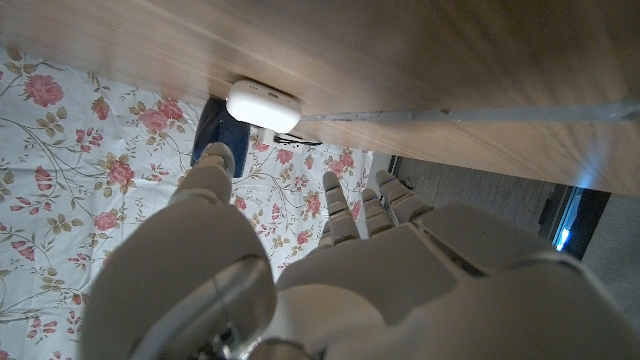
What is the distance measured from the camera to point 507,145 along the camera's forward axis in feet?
0.490

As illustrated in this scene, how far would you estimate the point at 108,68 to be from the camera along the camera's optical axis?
13.92 inches

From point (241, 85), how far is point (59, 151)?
0.670m

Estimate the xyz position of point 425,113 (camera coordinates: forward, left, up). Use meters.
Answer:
(0.132, -0.066, 0.040)

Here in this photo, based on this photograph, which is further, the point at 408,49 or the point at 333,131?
the point at 333,131

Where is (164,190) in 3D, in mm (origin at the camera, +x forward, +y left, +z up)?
(642, 434, -12)

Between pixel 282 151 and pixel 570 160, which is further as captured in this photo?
pixel 282 151

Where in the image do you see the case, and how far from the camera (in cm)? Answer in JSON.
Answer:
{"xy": [262, 104], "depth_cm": 17.0}

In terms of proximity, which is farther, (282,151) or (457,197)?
(457,197)

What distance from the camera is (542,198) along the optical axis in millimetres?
1104

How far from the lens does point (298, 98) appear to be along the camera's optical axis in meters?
0.187

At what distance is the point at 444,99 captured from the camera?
106 mm

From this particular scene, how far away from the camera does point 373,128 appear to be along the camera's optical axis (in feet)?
0.727

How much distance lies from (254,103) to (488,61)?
14.2 centimetres

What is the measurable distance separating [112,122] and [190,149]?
0.178 m

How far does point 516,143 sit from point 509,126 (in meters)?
0.035

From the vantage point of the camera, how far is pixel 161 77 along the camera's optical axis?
11.20 inches

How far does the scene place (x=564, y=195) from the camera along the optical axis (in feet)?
3.408
